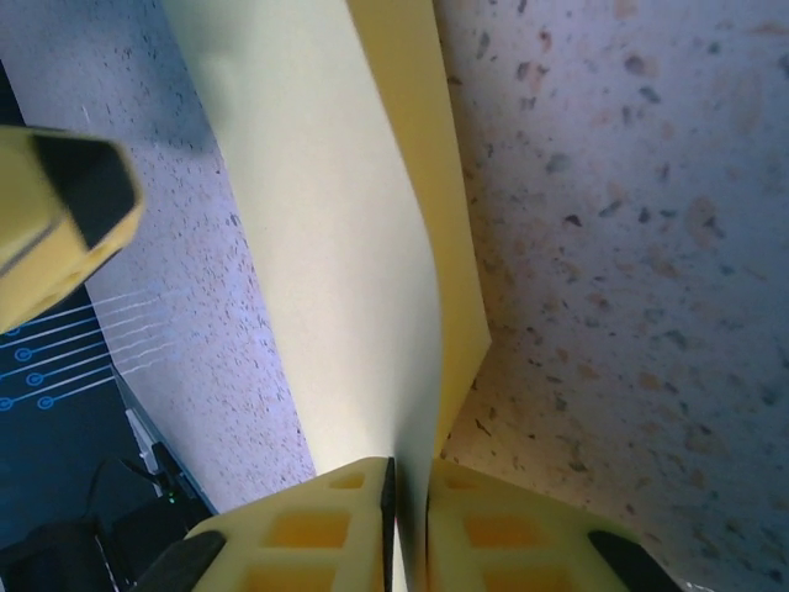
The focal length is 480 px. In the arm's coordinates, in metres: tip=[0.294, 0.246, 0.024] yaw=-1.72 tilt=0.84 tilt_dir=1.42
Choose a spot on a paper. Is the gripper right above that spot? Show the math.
Paper: at (324, 98)
Where the gripper would land: (464, 437)
Offset right in the image ≈ -0.037 m
Offset up in the image ≈ 0.066 m
Image right, in the arm's axes = (cos(yaw), sin(yaw)) = (cos(-1.72), sin(-1.72)) = (-0.149, -0.989)
Image up, in the arm's axes = (-sin(yaw), cos(yaw)) = (0.989, -0.149)
Move = offset right × image right + offset up × image up = -0.037 × (-0.149, -0.989) + 0.066 × (0.989, -0.149) = (0.071, 0.027) m
Target = tip + move = (0.294, 0.246) + (0.071, 0.027) = (0.365, 0.273) m
Length of the move = √(0.071² + 0.027²) = 0.076 m
Lined up (within 0.02 m)? 0.076 ≥ 0.02, so no
